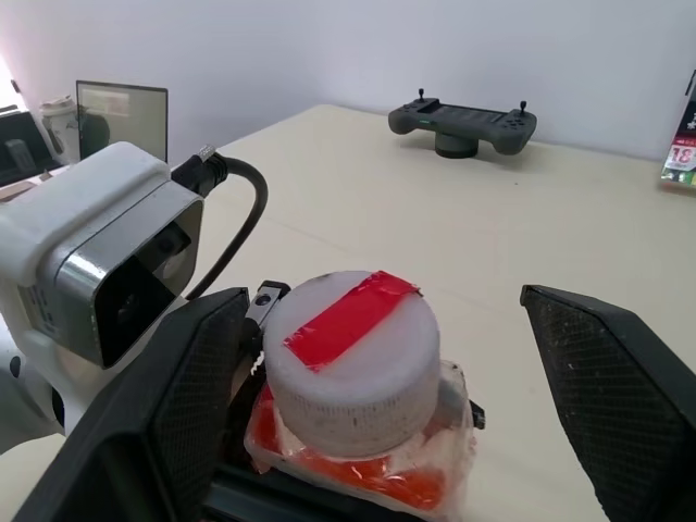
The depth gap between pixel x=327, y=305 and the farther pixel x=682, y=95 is 44.3 cm.
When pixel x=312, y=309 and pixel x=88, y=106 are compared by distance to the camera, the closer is pixel x=312, y=309.
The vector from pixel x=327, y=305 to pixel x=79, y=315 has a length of 5.9 cm.
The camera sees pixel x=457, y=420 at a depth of 11.0 cm.
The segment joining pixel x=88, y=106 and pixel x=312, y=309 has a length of 119.2 cm.
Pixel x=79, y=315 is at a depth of 9.9 cm.
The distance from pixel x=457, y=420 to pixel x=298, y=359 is 4.8 cm.
